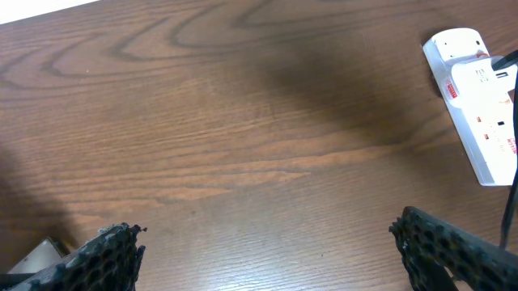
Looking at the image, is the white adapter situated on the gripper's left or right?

right

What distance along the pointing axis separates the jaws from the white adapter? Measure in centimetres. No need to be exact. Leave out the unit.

23

